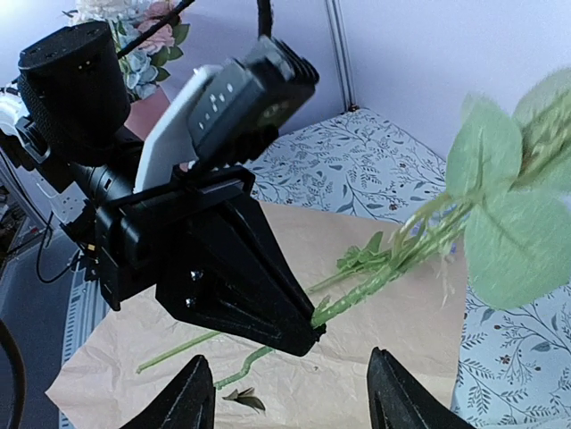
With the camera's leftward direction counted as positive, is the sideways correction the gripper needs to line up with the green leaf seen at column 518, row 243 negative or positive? negative
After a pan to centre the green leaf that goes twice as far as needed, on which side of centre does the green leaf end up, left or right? left
